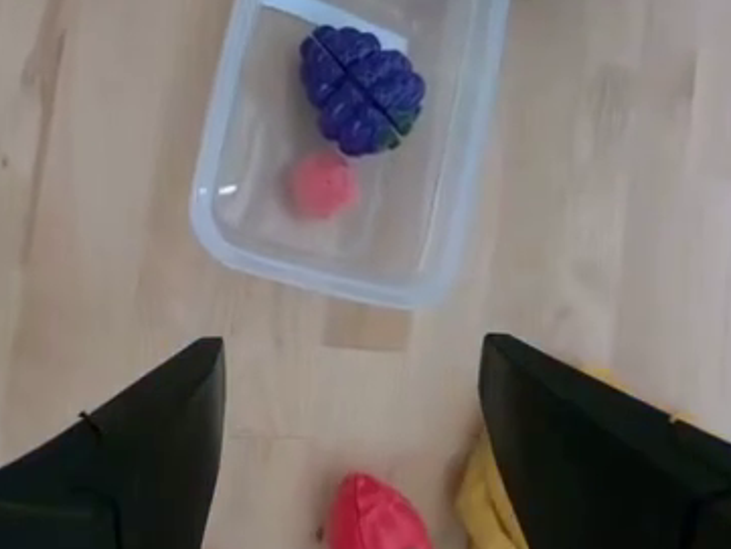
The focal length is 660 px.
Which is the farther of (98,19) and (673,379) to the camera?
(673,379)

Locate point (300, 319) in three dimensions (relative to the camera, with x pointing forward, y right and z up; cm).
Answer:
(31.7, -3.2, -2.2)

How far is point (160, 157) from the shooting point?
0.283 m

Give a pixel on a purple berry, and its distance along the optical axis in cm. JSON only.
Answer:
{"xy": [361, 88], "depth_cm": 28.5}

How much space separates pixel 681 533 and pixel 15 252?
26.2 centimetres

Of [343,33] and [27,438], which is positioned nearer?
[27,438]

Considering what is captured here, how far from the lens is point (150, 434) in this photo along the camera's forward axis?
2.70 inches

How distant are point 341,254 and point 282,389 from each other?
7.2cm

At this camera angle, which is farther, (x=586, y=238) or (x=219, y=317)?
(x=586, y=238)

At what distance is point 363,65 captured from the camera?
0.284 m

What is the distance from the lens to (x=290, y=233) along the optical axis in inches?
12.34

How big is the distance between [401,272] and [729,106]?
27.1 cm

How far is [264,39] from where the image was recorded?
0.304 m

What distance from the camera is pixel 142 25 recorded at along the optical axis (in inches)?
10.89

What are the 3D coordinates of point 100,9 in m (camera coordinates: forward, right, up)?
(0.268, -0.115, 0.115)

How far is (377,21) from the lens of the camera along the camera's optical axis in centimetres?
33.2

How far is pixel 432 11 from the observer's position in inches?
12.97

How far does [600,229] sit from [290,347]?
206 mm
